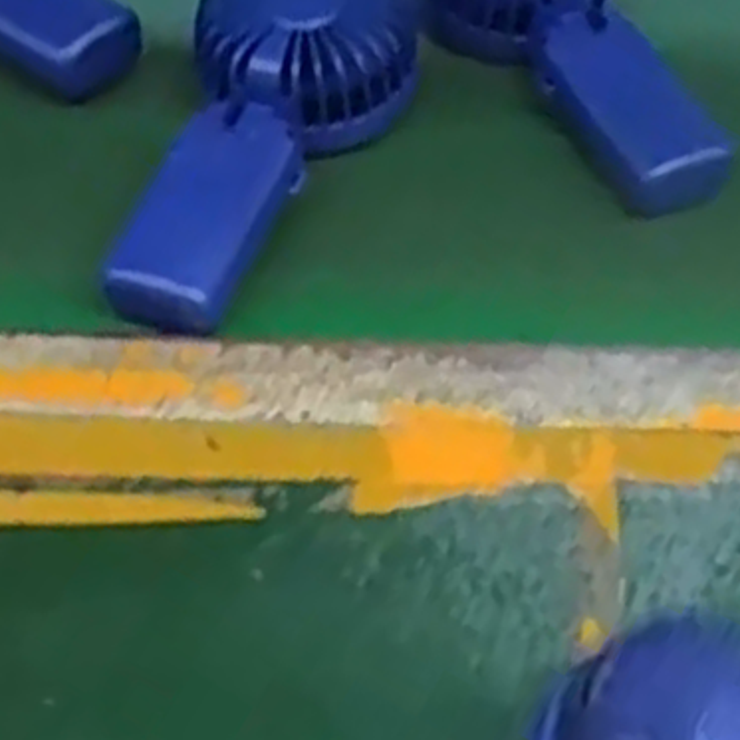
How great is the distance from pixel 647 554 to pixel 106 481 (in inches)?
7.03

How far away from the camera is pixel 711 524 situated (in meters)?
0.44

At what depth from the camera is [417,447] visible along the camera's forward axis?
0.47 meters

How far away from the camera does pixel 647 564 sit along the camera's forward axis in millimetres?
433

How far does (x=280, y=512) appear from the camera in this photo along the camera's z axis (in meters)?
0.45

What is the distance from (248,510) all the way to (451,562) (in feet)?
0.23

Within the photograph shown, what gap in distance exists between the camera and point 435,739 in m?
0.40

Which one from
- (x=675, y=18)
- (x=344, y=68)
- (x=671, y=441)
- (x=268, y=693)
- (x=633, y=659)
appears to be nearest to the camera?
(x=633, y=659)

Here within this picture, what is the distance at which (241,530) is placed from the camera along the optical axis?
448mm

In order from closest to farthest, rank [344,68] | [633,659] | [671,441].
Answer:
[633,659]
[671,441]
[344,68]

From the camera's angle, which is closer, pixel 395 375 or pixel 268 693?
pixel 268 693

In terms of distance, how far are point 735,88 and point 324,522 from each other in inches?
10.37

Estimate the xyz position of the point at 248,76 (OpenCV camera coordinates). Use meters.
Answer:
(-0.045, -0.111, 0.534)

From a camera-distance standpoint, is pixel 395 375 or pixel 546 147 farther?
pixel 546 147

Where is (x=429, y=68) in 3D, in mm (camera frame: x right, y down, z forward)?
(25, -123, 574)

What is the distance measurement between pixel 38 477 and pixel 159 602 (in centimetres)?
6.3

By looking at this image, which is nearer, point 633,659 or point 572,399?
point 633,659

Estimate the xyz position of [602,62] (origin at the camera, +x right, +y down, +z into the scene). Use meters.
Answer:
(0.093, -0.122, 0.551)

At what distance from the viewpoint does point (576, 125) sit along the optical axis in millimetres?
562

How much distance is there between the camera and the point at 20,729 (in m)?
0.41

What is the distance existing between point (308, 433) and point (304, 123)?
0.436ft

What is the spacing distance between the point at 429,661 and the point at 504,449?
0.269ft

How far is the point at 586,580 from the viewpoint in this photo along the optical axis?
43.0 centimetres
